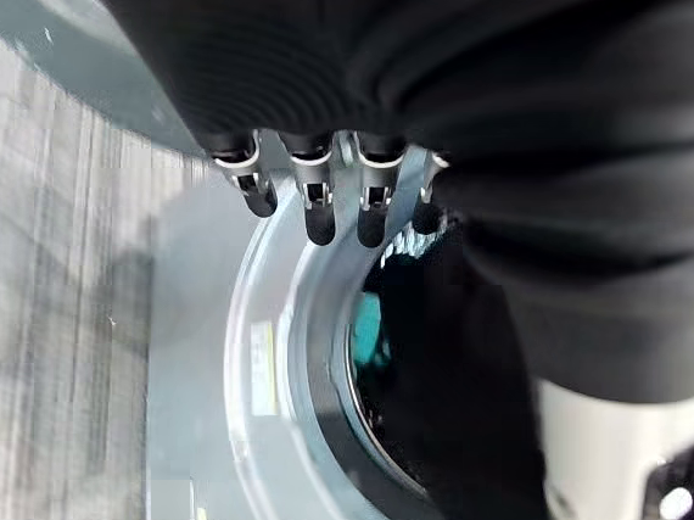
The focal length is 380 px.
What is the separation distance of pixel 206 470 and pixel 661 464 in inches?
14.63

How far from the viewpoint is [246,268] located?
1.240ft

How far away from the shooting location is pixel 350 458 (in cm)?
31.8

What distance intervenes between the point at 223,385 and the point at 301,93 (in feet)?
1.113

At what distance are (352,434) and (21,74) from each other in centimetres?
56.1

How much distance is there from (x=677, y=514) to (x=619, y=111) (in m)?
0.110

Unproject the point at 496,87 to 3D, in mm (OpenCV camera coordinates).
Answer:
(21, -24, 54)

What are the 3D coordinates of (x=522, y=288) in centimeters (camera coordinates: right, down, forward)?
(3.2, 0.5, 6.8)

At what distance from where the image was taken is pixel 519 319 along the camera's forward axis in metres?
0.074

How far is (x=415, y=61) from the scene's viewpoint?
5.9 centimetres

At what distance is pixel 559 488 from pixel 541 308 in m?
0.065

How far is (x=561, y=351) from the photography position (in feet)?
0.232

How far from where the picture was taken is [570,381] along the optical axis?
74 mm

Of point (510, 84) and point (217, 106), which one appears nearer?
point (510, 84)

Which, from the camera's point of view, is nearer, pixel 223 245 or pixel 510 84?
pixel 510 84

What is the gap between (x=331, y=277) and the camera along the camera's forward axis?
37.4cm

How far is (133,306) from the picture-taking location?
0.498 metres

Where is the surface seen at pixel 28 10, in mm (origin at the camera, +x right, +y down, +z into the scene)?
(-193, -151, 242)

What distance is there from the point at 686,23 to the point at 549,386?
65 millimetres

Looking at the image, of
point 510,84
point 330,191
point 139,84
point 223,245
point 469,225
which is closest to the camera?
point 510,84

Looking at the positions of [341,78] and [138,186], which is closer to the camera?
[341,78]

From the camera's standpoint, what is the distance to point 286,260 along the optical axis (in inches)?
14.80

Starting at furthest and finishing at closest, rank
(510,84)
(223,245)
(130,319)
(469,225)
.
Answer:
(130,319)
(223,245)
(469,225)
(510,84)
